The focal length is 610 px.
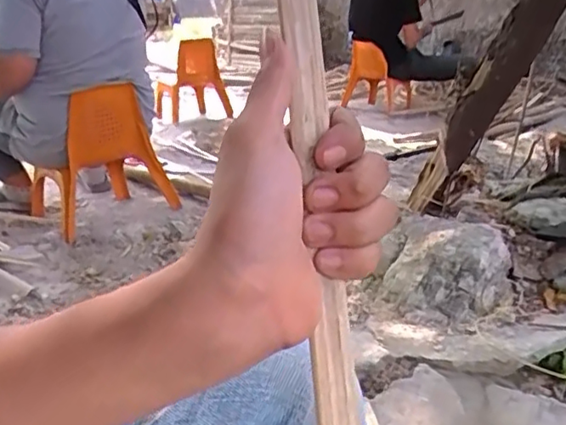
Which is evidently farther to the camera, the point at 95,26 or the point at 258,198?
the point at 95,26

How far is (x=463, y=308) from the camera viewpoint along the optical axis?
1.02 metres

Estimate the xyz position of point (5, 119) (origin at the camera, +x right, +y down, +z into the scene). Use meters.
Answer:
(-0.776, -0.260, 1.693)

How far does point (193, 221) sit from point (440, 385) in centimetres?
101.9

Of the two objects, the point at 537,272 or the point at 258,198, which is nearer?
the point at 258,198

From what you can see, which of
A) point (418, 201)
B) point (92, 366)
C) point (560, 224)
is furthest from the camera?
point (418, 201)

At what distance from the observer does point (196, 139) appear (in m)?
2.85

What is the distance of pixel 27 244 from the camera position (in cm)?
167.2

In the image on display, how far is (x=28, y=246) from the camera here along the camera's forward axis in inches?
65.10

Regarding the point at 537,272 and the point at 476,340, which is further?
the point at 537,272

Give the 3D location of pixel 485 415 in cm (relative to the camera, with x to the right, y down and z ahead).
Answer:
(28.8, 28.8, 86.0)

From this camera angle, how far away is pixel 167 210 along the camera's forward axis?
1.90m

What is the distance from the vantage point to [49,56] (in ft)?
5.30

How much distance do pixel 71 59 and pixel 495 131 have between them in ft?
5.65

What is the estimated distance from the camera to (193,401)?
0.983 ft

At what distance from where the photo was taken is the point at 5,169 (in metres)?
1.89

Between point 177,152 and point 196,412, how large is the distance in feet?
8.18

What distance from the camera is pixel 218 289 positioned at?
229mm

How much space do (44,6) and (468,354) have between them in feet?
4.27

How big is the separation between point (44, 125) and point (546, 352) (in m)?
1.38

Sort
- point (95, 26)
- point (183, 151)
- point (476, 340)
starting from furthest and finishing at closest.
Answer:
point (183, 151)
point (95, 26)
point (476, 340)

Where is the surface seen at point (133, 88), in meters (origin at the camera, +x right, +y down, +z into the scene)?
(-0.431, -0.357, 1.750)

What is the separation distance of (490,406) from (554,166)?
0.83 meters
